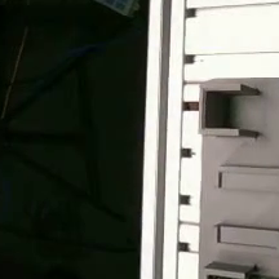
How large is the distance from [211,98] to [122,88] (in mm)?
1062

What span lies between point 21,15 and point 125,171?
1.990 feet

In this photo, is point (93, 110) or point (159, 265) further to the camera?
point (93, 110)

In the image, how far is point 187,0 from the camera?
395mm

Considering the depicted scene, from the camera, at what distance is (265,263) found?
350 millimetres

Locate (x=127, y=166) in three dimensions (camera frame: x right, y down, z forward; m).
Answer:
(-0.029, 0.070, 1.389)

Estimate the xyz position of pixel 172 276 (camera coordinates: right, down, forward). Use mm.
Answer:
(25, 104, 390)

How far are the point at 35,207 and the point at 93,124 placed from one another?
0.324 meters

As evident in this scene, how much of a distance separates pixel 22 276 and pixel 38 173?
0.314m

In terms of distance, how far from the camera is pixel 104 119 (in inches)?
56.59

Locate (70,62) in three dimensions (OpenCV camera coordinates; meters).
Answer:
(-0.192, -0.220, 1.510)

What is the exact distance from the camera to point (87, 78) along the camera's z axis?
58.02 inches

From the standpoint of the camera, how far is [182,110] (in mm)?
395

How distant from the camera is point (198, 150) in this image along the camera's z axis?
0.387 meters

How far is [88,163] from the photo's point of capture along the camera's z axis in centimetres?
146.8

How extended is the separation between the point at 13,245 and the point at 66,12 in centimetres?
71.5

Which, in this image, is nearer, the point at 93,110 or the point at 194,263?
the point at 194,263

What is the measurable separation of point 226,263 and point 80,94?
1.168 metres

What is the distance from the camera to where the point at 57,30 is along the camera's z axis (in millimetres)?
1540

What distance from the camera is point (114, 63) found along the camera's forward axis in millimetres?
1417
